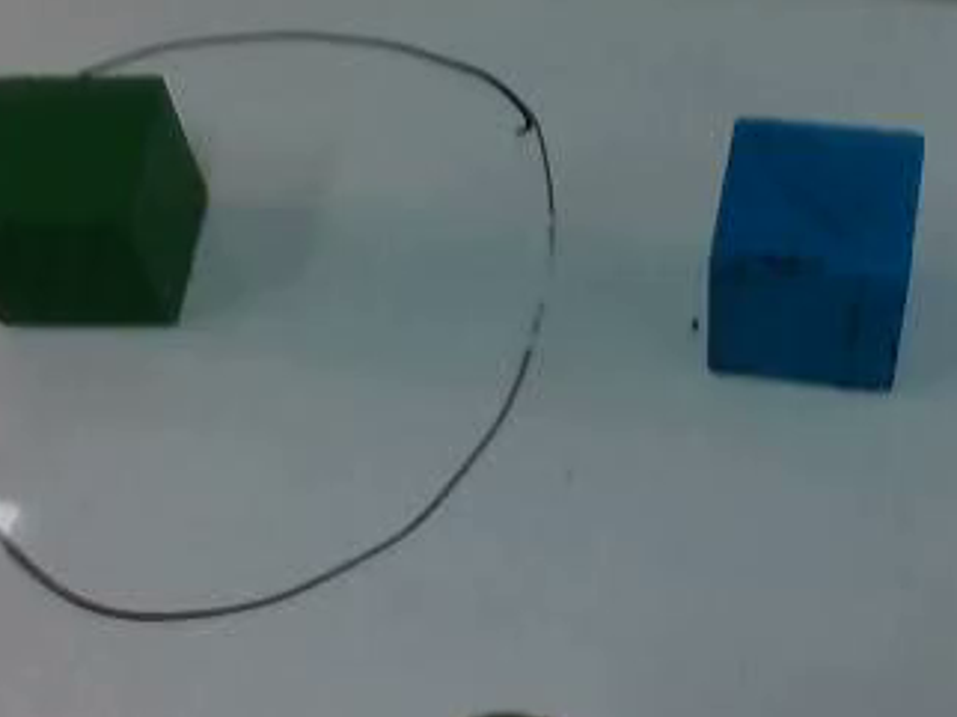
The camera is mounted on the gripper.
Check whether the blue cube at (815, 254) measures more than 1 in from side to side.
yes
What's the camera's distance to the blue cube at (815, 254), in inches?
16.9 in
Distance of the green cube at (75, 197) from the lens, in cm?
45.5 cm
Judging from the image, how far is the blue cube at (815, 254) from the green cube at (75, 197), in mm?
185 mm
